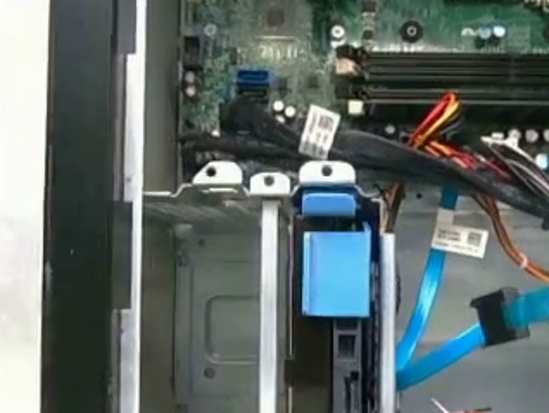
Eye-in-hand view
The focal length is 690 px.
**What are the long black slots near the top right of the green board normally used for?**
They look like memory slots, which normally hold a computer's RAM modules.

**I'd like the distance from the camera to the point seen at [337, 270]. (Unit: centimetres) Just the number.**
21.3

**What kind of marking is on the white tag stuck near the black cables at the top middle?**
It has small dark printed markings that look like a barcode.

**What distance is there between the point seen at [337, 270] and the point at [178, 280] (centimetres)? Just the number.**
17.5

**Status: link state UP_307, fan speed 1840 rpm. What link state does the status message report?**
The reported link state is UP_307.

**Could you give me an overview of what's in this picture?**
This looks like the inside of an open computer case, with a green circuit board along the top and metal bays below it. A bright blue plastic piece sits in one of the bays, and black, blue, orange and red cables run across the right side.

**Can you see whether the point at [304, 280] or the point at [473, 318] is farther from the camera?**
point at [473, 318]

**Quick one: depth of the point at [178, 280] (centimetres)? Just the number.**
37.2

